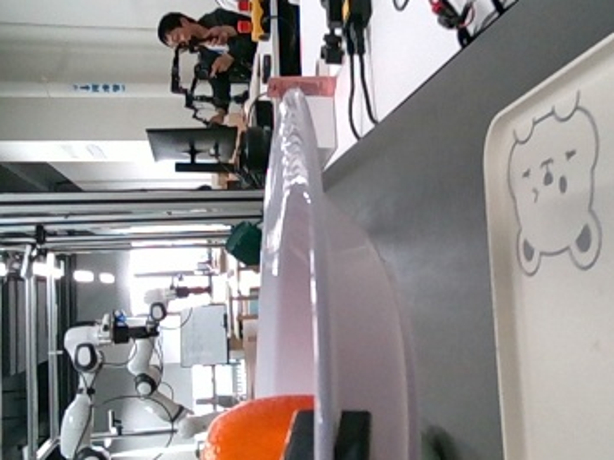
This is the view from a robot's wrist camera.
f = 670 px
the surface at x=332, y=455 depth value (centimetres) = 13.8
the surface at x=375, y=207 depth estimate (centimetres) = 86.1
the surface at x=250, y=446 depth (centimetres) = 18.3
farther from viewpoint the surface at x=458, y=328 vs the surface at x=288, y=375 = surface at x=458, y=328
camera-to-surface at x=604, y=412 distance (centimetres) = 34.7
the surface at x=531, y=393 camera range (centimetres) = 43.1
